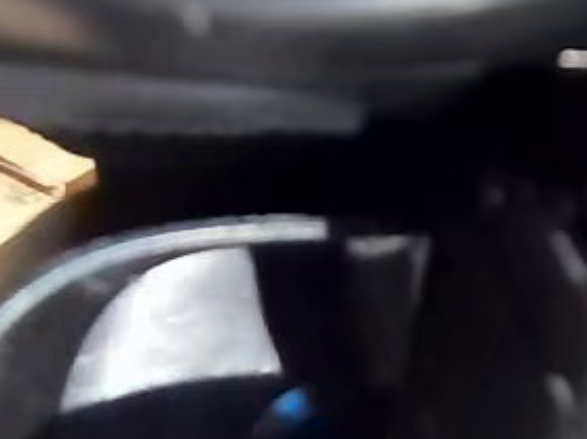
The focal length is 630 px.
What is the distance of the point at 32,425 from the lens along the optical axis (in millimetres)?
106

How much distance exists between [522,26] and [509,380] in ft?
0.092

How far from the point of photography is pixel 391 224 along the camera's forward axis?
3.00 inches

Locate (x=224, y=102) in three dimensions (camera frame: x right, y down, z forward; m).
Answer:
(-0.006, -0.010, 0.056)

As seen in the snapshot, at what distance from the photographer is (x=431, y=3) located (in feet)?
0.162

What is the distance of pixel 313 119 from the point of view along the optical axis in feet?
0.195

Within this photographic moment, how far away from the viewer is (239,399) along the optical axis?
0.111 metres

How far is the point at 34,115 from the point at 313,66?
0.027 meters

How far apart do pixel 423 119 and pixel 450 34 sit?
0.039 feet

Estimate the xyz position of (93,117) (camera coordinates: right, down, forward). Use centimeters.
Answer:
(-1.9, -0.9, 6.0)

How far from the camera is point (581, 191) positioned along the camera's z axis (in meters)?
0.052

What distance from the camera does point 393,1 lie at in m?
0.049

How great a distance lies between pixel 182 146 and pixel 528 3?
0.040 meters

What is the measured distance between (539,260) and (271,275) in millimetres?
57

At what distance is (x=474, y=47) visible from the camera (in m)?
0.051

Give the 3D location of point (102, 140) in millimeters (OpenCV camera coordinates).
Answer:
(-22, -9, 72)

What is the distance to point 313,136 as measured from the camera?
0.068 metres
